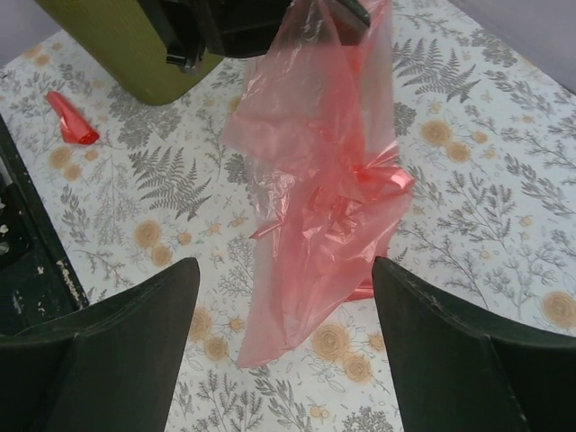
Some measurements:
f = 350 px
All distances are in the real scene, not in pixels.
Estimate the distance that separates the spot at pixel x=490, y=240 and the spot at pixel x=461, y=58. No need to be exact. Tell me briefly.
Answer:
Estimated: 28 centimeters.
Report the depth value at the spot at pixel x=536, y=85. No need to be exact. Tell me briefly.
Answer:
Roughly 49 centimeters from the viewpoint.
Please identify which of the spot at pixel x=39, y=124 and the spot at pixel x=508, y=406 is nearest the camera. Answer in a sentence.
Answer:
I'd say the spot at pixel x=508, y=406.
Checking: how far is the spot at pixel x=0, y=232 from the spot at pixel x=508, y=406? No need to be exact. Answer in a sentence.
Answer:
It comes to 66 centimeters.
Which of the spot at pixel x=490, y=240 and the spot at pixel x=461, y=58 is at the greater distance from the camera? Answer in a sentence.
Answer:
The spot at pixel x=461, y=58 lies farther out.
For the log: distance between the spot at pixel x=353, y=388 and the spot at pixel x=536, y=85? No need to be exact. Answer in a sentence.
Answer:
They're about 48 centimeters apart.
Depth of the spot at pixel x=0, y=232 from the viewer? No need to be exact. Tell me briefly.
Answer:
Around 52 centimeters.
